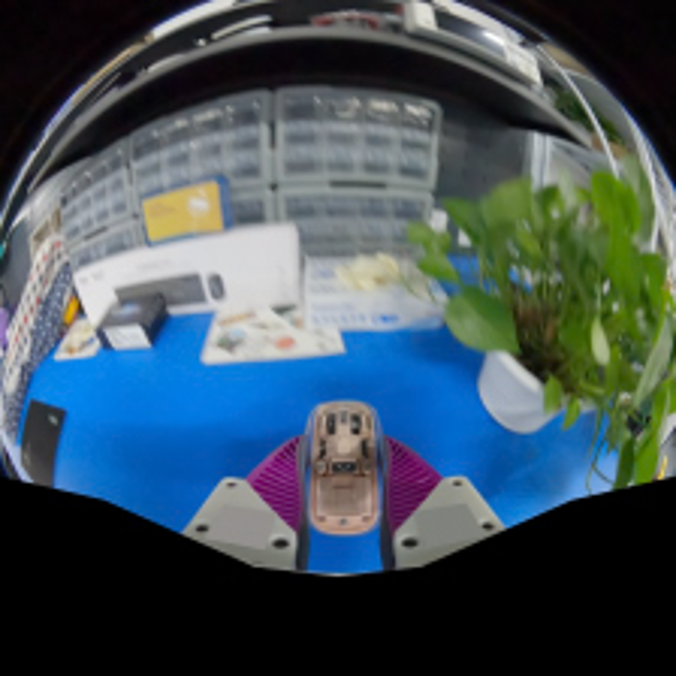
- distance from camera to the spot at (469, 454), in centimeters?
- 25.2 centimeters
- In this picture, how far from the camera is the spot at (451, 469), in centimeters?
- 24.1 centimeters
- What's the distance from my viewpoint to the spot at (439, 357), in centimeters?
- 37.1 centimeters
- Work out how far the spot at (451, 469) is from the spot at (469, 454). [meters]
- 0.031 meters
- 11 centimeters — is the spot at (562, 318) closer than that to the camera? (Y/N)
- N
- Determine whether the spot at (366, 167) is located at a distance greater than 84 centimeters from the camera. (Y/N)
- N
